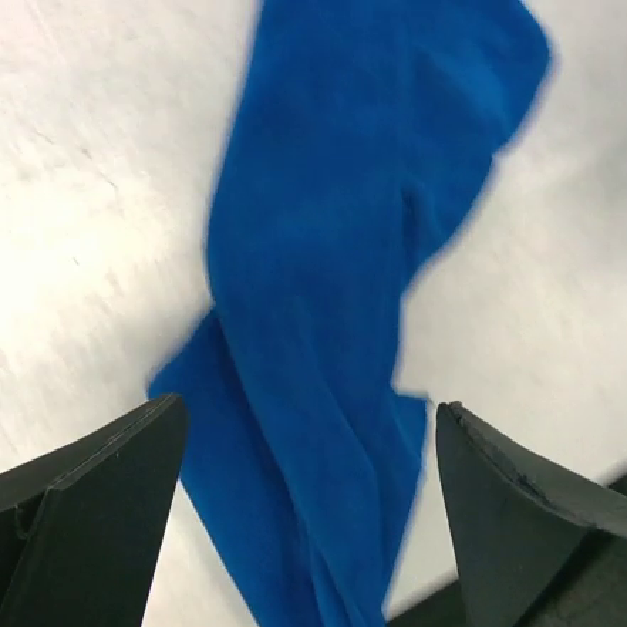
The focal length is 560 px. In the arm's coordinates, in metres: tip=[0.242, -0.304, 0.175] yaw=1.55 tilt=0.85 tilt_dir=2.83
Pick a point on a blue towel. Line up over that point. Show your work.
Blue towel: pixel (378, 107)
Where the gripper would land: (234, 357)
Gap right in the picture ≈ 0.074 m
Gap up in the picture ≈ 0.130 m
Picture right, in the arm's axes = (cos(yaw), sin(yaw)) = (cos(1.55), sin(1.55)) = (0.021, 1.000)
Picture up, in the arm's axes = (-sin(yaw), cos(yaw)) = (-1.000, 0.021)
Move = gap right × picture right + gap up × picture up = 0.074 × (0.021, 1.000) + 0.130 × (-1.000, 0.021) = (-0.128, 0.077) m
Target = tip + move = (0.242, -0.304) + (-0.128, 0.077) = (0.114, -0.227) m
Distance to move = √((-0.128)² + 0.077²) = 0.149 m
Lined up before the move (within 0.02 m)? 0.149 ≥ 0.02, so no
